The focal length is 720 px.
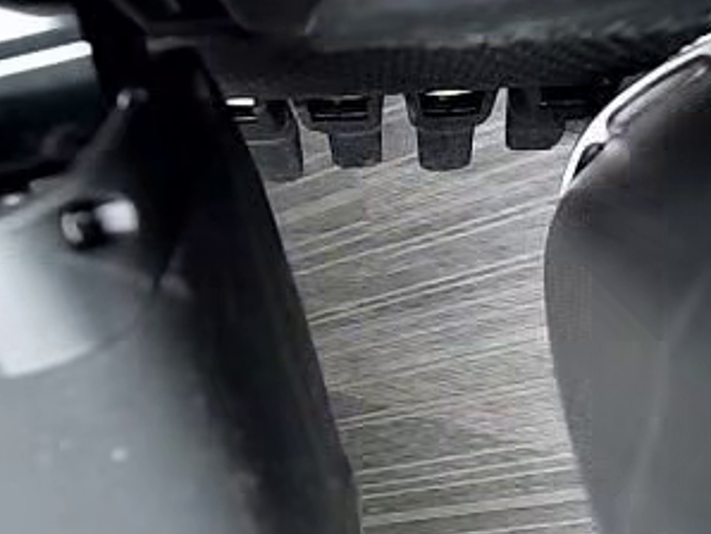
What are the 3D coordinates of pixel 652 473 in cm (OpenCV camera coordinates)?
(6.5, 4.5, 15.3)

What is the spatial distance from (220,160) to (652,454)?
12.9 cm

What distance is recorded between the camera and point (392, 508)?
2.411ft

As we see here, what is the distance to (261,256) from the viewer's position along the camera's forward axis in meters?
0.07

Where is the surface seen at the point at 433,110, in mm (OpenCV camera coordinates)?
(12, -25, 115)

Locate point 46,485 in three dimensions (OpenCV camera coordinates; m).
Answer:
(-0.022, 0.015, 0.050)

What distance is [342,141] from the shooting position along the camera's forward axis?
14.6 centimetres

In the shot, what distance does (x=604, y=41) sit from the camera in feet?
0.23

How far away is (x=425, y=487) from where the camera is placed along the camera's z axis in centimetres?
71.7

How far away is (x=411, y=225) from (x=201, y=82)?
60.0 centimetres

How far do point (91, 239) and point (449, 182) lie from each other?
60.7cm

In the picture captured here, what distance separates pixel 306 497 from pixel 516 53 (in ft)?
0.16

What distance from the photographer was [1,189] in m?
0.06

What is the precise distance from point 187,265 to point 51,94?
0.02 m

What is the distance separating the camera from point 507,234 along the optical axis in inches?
24.97

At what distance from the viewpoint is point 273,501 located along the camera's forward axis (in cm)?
6.0

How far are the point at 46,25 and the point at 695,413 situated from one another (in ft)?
0.46

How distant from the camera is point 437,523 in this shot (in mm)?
720
